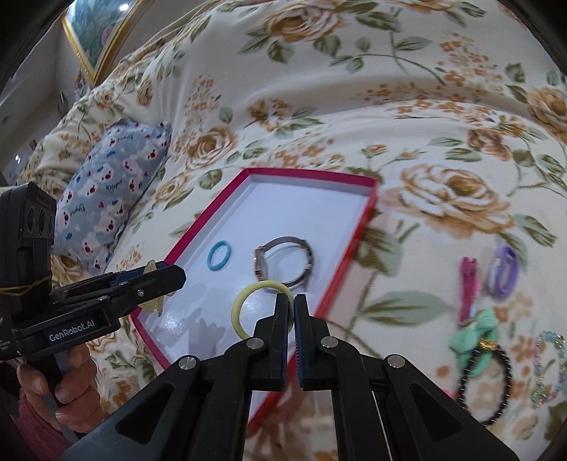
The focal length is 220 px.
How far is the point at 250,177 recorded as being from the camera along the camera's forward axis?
0.346 meters

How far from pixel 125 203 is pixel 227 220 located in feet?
1.618

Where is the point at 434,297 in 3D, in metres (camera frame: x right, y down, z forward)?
(0.122, 0.045, 0.148)

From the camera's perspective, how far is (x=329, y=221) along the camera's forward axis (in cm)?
24.5

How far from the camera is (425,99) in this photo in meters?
0.284

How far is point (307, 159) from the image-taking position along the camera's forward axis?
1.124ft

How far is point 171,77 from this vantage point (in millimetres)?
446

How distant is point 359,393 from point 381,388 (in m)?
0.018

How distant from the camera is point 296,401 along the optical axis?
5.41 inches

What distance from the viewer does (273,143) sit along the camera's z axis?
414mm

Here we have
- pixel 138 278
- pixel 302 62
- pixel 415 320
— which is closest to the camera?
pixel 138 278

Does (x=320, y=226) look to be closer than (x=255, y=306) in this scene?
No

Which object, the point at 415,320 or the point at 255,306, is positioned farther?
the point at 255,306

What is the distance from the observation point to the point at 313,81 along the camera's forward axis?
352 mm

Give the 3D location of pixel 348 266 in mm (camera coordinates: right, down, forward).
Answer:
(59, 22, 204)

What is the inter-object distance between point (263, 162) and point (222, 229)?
0.165 m

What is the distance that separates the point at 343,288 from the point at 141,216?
23.28 inches
